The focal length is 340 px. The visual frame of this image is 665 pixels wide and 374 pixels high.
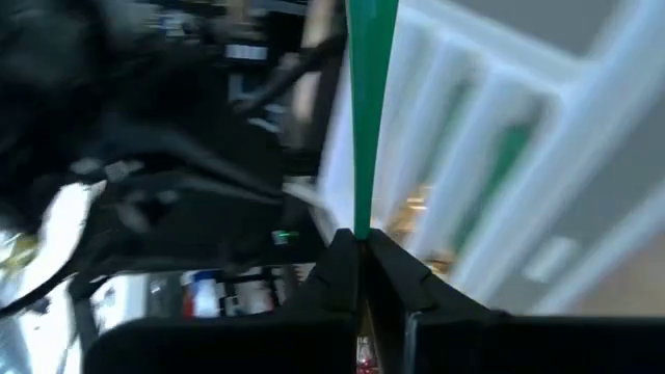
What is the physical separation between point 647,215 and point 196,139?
235 mm

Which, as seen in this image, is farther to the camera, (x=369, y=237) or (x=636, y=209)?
(x=636, y=209)

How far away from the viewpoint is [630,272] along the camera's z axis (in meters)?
0.189

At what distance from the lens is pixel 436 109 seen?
0.292 m

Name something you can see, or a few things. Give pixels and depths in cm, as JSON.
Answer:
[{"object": "slim green handle", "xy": [362, 212], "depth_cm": 9.3}]

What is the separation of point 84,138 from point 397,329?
15.5 cm

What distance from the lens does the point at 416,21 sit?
11.41 inches

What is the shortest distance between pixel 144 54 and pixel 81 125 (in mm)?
41

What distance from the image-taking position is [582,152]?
0.623 ft

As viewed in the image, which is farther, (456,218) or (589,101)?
(456,218)

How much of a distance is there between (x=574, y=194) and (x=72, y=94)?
27.4 centimetres

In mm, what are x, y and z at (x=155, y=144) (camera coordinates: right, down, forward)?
(-82, -20, 156)

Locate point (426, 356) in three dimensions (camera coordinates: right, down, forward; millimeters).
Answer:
(16, 28, 55)

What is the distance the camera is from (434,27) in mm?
259

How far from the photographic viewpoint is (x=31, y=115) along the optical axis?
0.137 meters

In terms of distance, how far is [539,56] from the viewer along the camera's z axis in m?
0.211

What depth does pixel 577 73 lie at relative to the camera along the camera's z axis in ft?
0.550

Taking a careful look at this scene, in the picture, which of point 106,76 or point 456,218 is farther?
point 456,218
